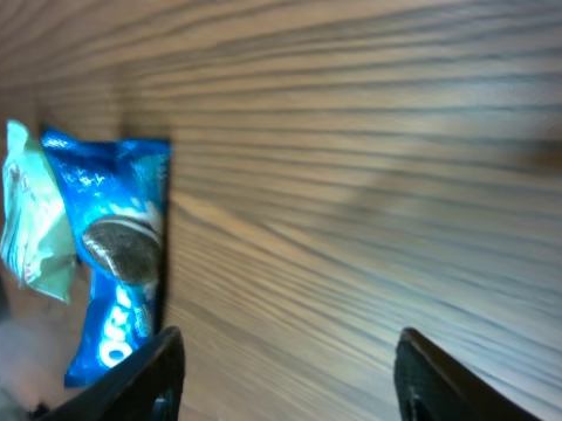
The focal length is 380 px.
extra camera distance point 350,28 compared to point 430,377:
62 millimetres.
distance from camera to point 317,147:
155 millimetres.
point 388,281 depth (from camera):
156 millimetres.
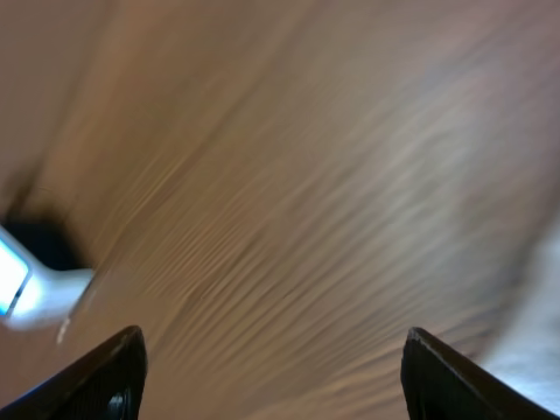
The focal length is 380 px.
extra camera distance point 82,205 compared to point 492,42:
215 millimetres.
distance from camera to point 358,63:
229 millimetres.
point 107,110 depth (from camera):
359 millimetres.
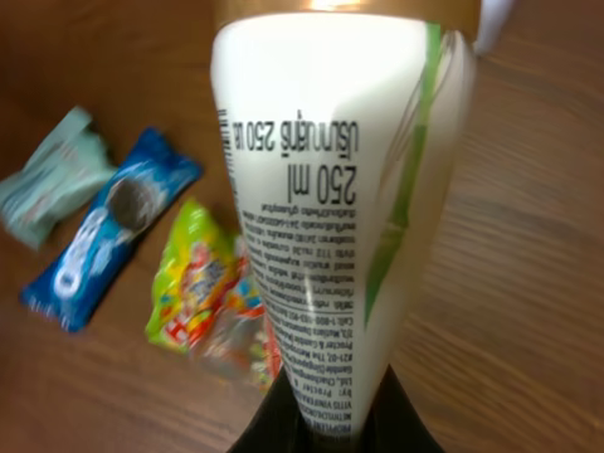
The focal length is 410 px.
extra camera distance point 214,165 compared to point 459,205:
59 millimetres.
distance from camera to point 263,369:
334 millimetres.
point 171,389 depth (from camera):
381 millimetres.
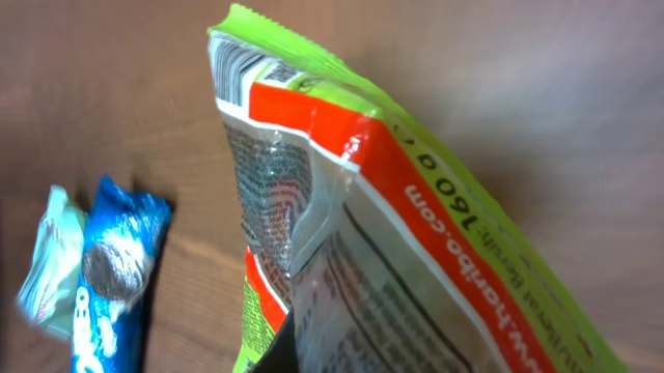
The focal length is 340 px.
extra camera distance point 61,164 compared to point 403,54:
155 millimetres.
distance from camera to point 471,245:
61 millimetres.
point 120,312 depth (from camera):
251 millimetres.
